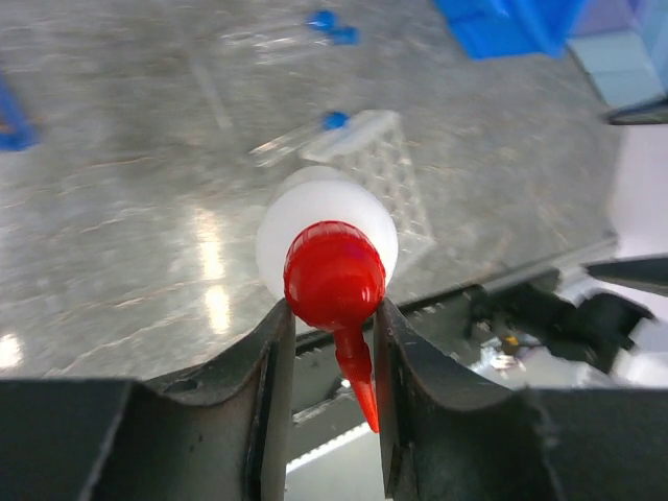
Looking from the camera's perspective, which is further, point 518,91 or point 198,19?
point 518,91

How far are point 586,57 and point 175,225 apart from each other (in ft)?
1.673

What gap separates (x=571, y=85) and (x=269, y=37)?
0.416m

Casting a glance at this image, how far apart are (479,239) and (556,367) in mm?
381

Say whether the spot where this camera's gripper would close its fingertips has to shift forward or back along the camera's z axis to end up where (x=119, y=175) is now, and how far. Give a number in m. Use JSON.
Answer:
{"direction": "forward", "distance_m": 0.107}

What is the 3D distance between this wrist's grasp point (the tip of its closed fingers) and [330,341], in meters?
0.259

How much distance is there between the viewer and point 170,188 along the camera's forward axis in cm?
27.6

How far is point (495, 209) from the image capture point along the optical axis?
1.610ft

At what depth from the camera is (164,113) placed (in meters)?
0.261

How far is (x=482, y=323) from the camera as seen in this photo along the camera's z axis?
20.65 inches

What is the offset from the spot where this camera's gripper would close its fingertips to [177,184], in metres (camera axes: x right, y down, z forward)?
(-0.109, -0.065, 0.128)

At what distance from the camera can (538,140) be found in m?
0.504

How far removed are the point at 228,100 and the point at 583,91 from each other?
48.5 centimetres

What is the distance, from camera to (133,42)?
24.1 cm

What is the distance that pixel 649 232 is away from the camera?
68.3 centimetres

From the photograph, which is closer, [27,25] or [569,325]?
[27,25]

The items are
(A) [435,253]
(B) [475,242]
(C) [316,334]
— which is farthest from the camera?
(B) [475,242]

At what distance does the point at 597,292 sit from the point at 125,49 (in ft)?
1.714

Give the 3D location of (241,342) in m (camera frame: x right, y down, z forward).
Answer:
(-0.023, 0.022, 0.098)

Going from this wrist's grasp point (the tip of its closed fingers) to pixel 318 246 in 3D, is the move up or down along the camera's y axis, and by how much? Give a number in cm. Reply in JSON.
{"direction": "up", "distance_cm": 2.0}

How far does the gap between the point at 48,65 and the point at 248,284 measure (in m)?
0.188

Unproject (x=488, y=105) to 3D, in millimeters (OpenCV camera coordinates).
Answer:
(160, -156, 436)

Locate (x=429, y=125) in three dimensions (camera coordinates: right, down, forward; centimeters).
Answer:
(8.6, -12.2, 39.4)

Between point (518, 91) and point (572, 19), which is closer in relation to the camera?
point (572, 19)

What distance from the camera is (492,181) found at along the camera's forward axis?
0.473 meters

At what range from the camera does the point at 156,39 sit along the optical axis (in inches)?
9.73

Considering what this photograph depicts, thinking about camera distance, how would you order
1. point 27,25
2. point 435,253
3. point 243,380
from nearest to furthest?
point 243,380, point 27,25, point 435,253
